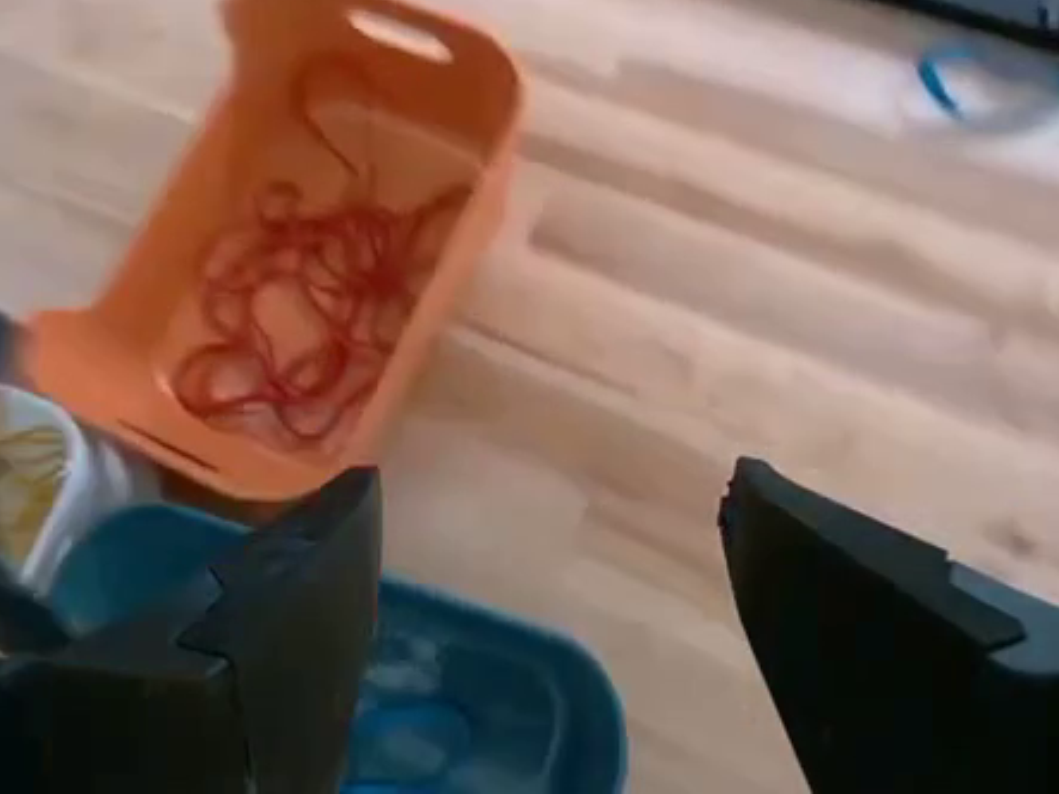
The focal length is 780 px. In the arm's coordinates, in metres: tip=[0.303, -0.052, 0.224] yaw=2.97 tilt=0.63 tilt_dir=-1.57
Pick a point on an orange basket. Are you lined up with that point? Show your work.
Orange basket: pixel (242, 355)
Spot straight below the gripper: (582, 550)
Gap right in the image ≈ -0.158 m
Gap up in the image ≈ 0.088 m
Image right, in the arm's axes = (cos(yaw), sin(yaw)) = (cos(2.97), sin(2.97)) = (-0.985, 0.171)
Image up, in the arm's axes = (-sin(yaw), cos(yaw)) = (-0.171, -0.985)
Move = gap right * image right + gap up * image up = -0.158 * (-0.985, 0.171) + 0.088 * (-0.171, -0.985) = (0.141, -0.114) m
Target = tip + move = (0.303, -0.052) + (0.141, -0.114) = (0.444, -0.166) m
Length of the move = sqrt(0.141^2 + (-0.114)^2) = 0.181 m
Lined up (within 0.02 m)? 0.181 >= 0.02, so no
